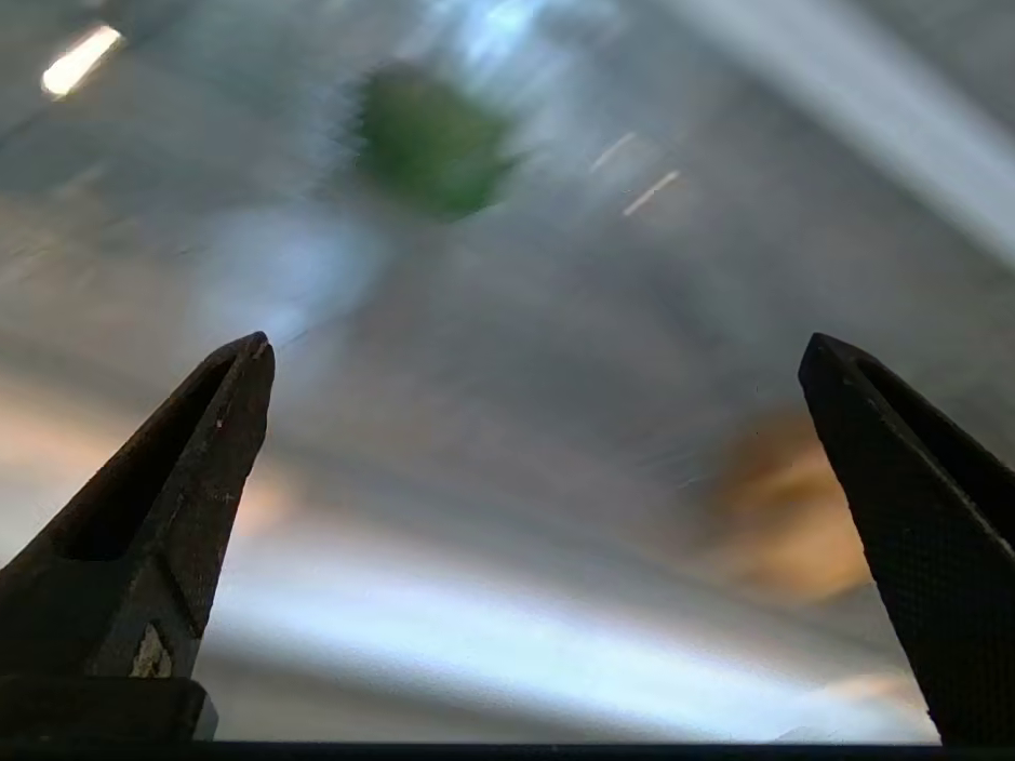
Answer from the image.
width of the green pepper, in inches? Reply in plain English.
Answer: 1.6 inches
How far does the camera sit from the green pepper, in inches? Reply in plain English.
Answer: It's roughly 6.6 inches from the lens.
